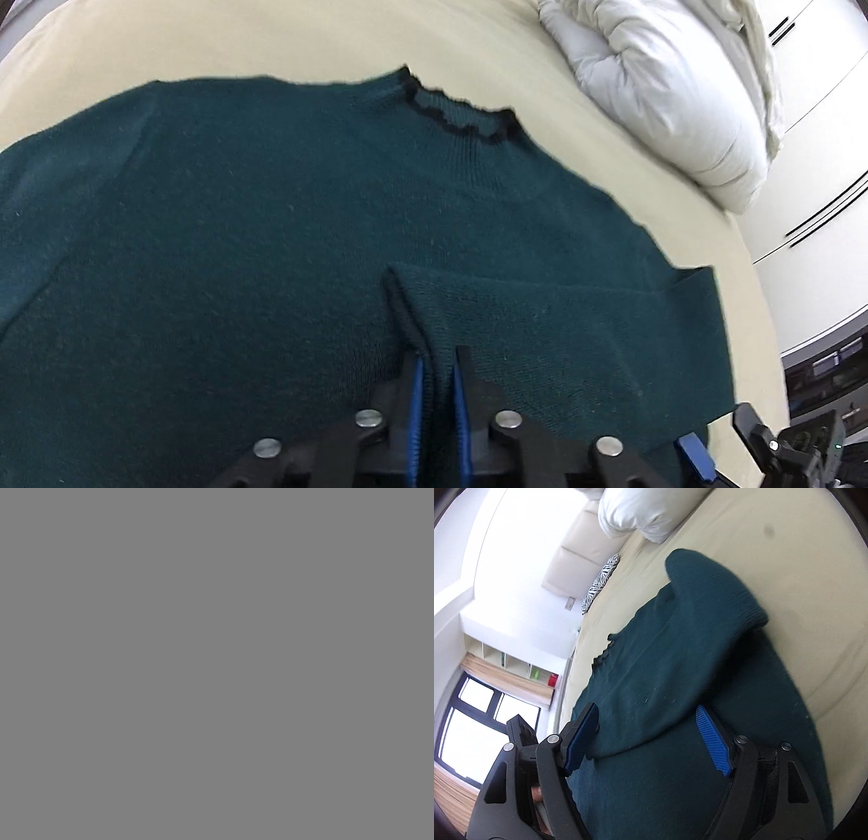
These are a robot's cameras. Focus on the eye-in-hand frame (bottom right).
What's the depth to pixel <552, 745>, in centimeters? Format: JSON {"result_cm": 7.2}
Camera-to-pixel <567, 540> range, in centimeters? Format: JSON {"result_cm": 118.7}
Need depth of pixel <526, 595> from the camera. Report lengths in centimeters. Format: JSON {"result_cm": 162.9}
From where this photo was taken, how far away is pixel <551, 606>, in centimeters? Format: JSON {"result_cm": 180.7}
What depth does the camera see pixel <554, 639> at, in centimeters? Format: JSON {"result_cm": 202.9}
